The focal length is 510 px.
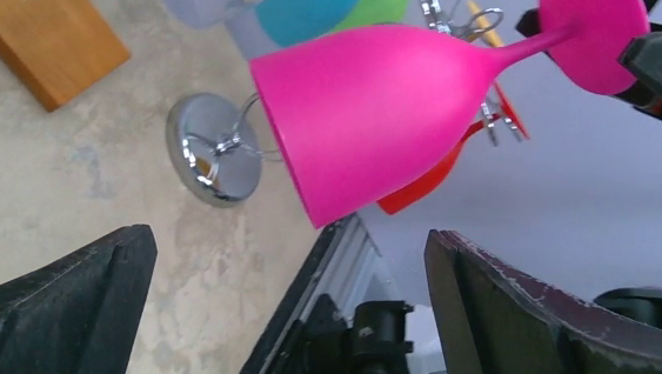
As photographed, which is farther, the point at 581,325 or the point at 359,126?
the point at 359,126

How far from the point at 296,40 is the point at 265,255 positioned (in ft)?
0.943

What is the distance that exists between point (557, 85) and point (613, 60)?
1.610 ft

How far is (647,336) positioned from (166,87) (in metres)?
0.592

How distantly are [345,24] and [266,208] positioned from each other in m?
0.274

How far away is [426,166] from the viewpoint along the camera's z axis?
0.746ft

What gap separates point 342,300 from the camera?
2.534 feet

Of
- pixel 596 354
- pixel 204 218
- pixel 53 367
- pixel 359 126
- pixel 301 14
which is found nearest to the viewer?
pixel 596 354

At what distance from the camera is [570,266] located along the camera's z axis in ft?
2.637

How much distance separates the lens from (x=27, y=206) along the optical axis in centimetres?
41.2

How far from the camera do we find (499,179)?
0.779 meters

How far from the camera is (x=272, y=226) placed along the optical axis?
0.688 metres

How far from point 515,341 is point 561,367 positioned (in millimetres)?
16

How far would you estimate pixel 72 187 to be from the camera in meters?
0.452

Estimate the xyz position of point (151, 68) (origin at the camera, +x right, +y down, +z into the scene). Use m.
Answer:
(-0.213, -0.140, 0.583)

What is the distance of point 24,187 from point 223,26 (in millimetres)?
417

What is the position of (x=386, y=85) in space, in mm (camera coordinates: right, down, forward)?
(23, -42, 209)

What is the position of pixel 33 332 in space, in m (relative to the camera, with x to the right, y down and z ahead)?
(-0.050, 0.024, 0.084)

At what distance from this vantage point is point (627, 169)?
27.99 inches

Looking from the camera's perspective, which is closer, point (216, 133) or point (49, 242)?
point (49, 242)

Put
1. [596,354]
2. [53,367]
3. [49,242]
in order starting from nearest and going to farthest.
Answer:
[596,354], [53,367], [49,242]

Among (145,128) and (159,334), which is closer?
(159,334)

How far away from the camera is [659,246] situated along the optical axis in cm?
74.6
